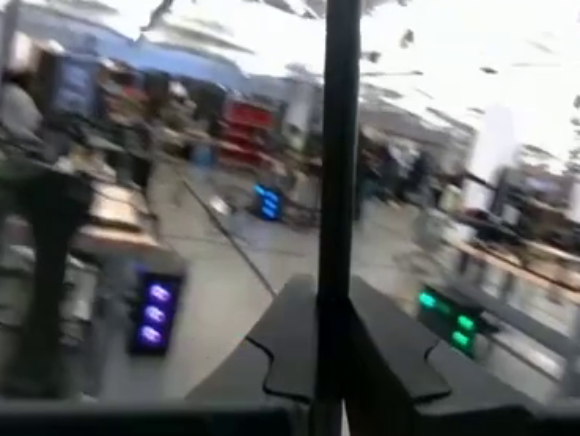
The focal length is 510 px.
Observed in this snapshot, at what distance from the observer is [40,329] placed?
0.629 meters

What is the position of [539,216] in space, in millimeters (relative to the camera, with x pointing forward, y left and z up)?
(4210, -2055, 15)

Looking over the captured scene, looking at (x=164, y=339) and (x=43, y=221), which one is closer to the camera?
(x=43, y=221)

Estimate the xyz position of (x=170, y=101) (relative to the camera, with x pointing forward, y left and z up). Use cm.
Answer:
(545.8, 128.8, 125.6)

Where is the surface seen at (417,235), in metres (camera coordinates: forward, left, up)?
(5.745, -1.425, -0.191)

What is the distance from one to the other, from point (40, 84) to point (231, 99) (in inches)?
109.46

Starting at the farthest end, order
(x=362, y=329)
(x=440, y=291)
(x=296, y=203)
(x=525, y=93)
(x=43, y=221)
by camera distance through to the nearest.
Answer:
1. (x=296, y=203)
2. (x=525, y=93)
3. (x=440, y=291)
4. (x=43, y=221)
5. (x=362, y=329)

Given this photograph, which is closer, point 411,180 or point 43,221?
point 43,221

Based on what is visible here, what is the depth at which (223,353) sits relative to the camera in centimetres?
308.4

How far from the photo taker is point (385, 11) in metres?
5.372

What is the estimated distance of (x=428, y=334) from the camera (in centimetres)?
7.8

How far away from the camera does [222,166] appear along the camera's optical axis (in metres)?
5.833

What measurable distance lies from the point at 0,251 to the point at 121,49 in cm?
278.3

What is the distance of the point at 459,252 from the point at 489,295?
495mm

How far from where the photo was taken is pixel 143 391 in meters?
2.505

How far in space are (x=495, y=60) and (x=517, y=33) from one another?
0.333 meters

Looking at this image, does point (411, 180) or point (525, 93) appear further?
point (411, 180)

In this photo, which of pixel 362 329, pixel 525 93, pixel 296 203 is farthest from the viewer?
pixel 296 203

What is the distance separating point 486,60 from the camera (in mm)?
4948

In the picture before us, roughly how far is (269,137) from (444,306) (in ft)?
9.977

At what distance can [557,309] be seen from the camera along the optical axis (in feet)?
11.620

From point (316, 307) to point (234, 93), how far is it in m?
5.779

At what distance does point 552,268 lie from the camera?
11.173ft
